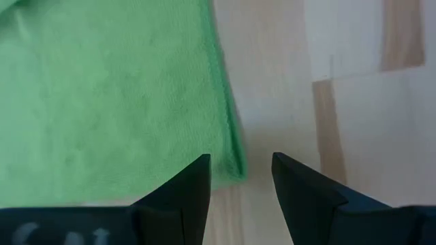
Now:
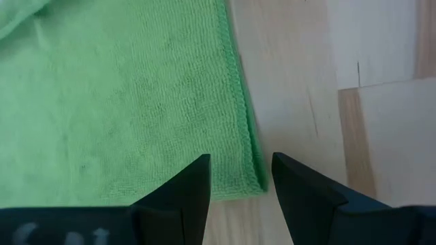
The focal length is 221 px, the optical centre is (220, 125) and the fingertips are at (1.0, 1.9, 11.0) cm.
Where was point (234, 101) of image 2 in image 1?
[214, 93]
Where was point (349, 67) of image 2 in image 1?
[321, 60]
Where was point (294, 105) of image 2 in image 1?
[272, 98]
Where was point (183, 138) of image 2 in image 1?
[166, 129]
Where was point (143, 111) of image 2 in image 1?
[126, 103]
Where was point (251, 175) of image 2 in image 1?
[231, 162]
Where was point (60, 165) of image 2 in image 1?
[45, 158]
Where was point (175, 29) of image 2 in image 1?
[158, 21]
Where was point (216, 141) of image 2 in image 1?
[199, 132]
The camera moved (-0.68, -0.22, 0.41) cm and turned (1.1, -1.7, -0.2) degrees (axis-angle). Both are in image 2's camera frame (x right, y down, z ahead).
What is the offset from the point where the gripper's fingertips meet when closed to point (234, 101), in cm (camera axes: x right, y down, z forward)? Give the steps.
Same point in image 1: (214, 93)
Lens distortion: small
Without the rotation = (214, 93) rotated by (-1.1, 1.7, 0.2) degrees = (221, 97)
Parallax in x = 221 - 234 = -13 px
Pixels from centre = 221 - 220 = 1 px
Depth = (focal length * move right - pixels from centre * move ahead) / parallax = (221 * (-0.68) - 1 * 0.41) / (-13) = (-150.28 - 0.41) / (-13) = -150.69 / (-13) = 11.6 cm
Right of the camera = (x - centre x) * depth / focal length = (234 - 220) * 11.6 / 221 = 0.7 cm
Down from the camera = (y - centre y) * depth / focal length = (101 - 125) * 11.6 / 221 = -1.3 cm
From the fingertips = (right, down, depth) - fingertips = (0.7, -1.3, 11.6) - (1.0, 1.9, 11.0) = (-0.3, -3.2, 0.6) cm
Would the fingertips close on that exact spot? no
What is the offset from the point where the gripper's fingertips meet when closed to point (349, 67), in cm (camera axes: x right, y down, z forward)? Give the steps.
Same point in image 1: (321, 60)
Lens distortion: small
Without the rotation = (321, 60) rotated by (-1.1, 1.7, 0.2) degrees = (329, 64)
Parallax in x = 329 - 349 = -20 px
Pixels from centre = 329 - 220 = 109 px
Depth = (focal length * move right - pixels from centre * move ahead) / parallax = (221 * (-0.68) - 109 * 0.41) / (-20) = (-150.28 - 44.69) / (-20) = -194.97 / (-20) = 9.7 cm
Right of the camera = (x - centre x) * depth / focal length = (349 - 220) * 9.7 / 221 = 5.7 cm
Down from the camera = (y - centre y) * depth / focal length = (67 - 125) * 9.7 / 221 = -2.5 cm
From the fingertips = (right, down, depth) - fingertips = (5.7, -2.5, 9.7) - (1.0, 1.9, 11.0) = (4.7, -4.4, -1.3) cm
Would the fingertips close on that exact spot? no
